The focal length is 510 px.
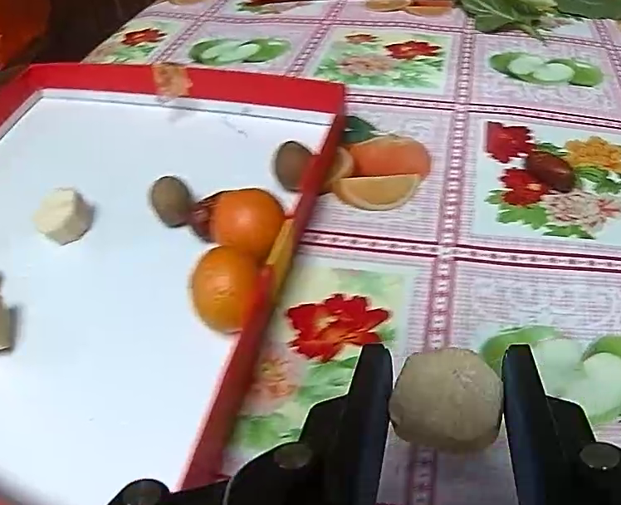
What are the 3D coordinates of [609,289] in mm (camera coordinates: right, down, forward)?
(130, 18, 198)

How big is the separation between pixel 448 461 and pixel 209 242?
0.462 feet

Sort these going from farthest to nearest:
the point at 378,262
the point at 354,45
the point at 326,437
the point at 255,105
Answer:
the point at 354,45, the point at 255,105, the point at 378,262, the point at 326,437

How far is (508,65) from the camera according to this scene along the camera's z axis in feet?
1.079

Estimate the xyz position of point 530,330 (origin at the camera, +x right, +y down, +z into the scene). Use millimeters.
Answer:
(87, 32, 192)

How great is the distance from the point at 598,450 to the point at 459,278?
0.148 meters

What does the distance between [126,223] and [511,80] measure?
25.8 cm

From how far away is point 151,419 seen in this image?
0.181 meters

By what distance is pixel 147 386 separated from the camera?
191mm

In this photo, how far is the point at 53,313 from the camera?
0.216 metres

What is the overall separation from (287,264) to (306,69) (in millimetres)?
189

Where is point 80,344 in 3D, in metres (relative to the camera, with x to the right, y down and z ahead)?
(-0.102, 0.039, 0.205)

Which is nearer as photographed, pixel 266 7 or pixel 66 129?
pixel 66 129

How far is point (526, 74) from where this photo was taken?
0.319 metres

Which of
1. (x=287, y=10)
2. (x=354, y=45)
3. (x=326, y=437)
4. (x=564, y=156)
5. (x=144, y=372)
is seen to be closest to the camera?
(x=326, y=437)

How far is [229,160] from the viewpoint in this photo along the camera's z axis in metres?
0.281

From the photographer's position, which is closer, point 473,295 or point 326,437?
point 326,437

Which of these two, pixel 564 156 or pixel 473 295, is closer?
pixel 473 295

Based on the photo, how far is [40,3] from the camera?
1202 mm

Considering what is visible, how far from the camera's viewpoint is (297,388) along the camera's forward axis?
0.191 metres

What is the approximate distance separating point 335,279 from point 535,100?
187 millimetres

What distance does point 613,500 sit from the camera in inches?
2.33

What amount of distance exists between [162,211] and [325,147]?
0.282 feet
